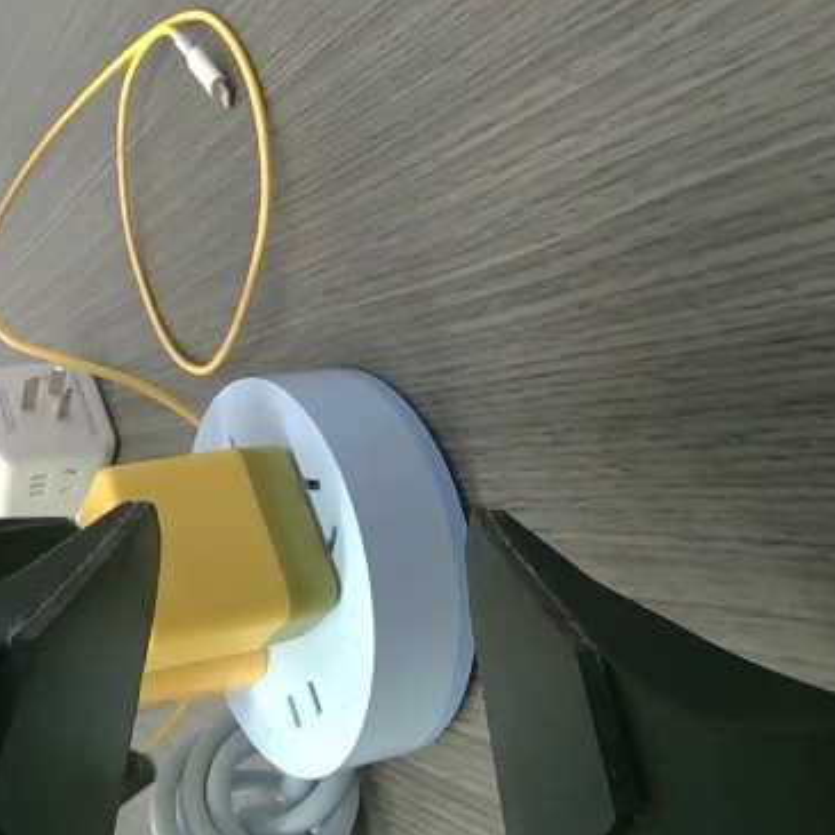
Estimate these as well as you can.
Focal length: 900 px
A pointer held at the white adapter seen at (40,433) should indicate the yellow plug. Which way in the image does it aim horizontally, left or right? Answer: Right.
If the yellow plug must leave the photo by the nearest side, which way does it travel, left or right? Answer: Left.
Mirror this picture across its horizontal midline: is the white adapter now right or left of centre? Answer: Left.
